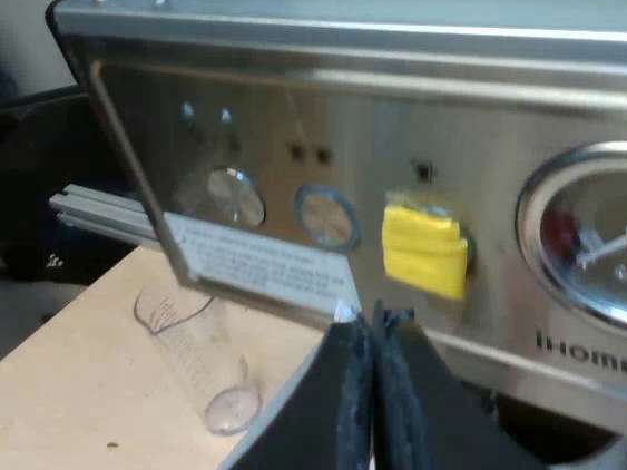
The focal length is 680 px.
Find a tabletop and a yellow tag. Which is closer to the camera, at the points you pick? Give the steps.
Tabletop: at (68, 382), depth ~ 54.4 cm
Yellow tag: at (423, 248), depth ~ 15.9 cm
Depths: 15.9 < 54.4
Closer to the camera: yellow tag
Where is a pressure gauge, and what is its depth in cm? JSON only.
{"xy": [624, 242], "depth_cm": 13.7}
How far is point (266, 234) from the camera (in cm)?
19.1
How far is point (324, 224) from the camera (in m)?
0.176
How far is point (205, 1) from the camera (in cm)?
17.8
